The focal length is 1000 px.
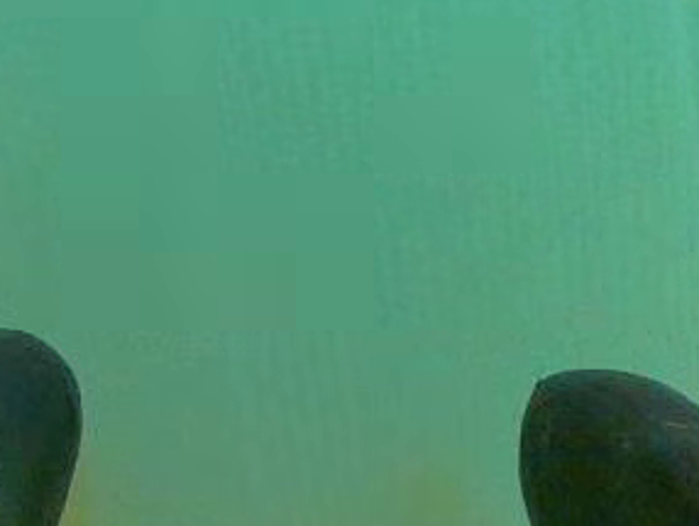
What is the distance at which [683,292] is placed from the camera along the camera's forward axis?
192 millimetres

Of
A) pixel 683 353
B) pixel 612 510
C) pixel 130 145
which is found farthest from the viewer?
pixel 683 353

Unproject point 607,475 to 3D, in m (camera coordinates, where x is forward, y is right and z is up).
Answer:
(0.087, 0.022, -0.018)

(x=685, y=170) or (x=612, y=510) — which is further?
(x=685, y=170)

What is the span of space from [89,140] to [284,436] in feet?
0.210

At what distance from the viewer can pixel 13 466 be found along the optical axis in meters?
0.077

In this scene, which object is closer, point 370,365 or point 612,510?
point 612,510

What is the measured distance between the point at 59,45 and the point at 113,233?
32 millimetres

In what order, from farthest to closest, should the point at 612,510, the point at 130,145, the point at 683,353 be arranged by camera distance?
1. the point at 683,353
2. the point at 130,145
3. the point at 612,510

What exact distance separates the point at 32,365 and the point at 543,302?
11.6 centimetres

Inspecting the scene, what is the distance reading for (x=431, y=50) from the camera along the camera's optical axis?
0.560 feet

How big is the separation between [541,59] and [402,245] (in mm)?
39

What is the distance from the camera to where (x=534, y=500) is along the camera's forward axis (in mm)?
104

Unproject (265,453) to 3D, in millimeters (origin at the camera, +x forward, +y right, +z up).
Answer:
(181, -16, -35)

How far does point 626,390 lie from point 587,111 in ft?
0.317

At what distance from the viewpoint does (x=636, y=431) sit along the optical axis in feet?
0.278

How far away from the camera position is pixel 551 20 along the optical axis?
17.4 centimetres

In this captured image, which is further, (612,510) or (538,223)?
(538,223)

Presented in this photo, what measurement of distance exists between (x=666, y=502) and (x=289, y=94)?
107mm

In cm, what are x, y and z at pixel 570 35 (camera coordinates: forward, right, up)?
(17.5, 3.7, 3.8)

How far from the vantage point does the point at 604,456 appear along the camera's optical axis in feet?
0.289

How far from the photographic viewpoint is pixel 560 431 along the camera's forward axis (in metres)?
0.097

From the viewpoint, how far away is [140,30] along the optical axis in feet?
0.522
